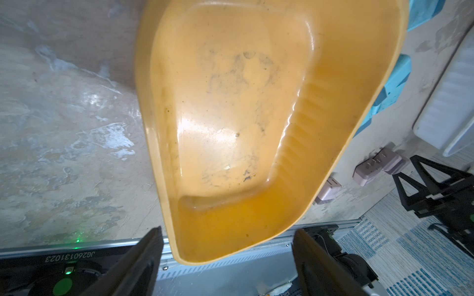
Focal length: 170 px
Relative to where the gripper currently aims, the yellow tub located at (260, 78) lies 2.7 centimetres right and 7.0 centimetres up.
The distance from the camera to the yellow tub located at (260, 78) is 15.3 centimetres.
